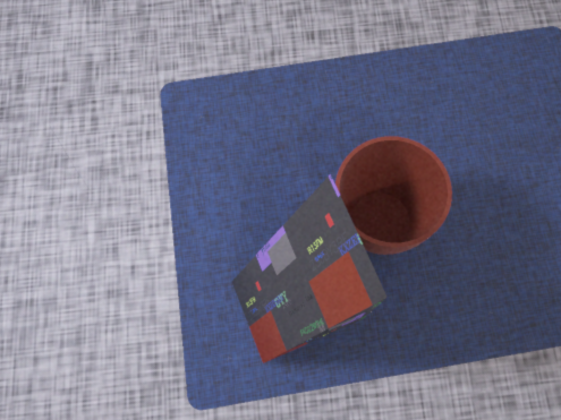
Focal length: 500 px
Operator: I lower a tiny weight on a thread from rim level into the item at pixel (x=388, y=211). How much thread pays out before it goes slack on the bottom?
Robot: 9.4 centimeters
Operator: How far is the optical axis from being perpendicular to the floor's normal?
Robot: 73°
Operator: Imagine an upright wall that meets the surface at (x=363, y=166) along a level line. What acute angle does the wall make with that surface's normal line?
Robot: 83°
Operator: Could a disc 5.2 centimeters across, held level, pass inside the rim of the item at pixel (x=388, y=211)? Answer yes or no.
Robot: Yes
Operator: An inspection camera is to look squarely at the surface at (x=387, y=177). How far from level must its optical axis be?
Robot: 12°
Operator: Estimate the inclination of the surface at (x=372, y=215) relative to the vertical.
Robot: 90°
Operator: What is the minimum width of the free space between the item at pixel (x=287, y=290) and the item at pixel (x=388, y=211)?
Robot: 0.8 centimeters
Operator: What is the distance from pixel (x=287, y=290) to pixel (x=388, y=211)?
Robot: 15.0 centimeters
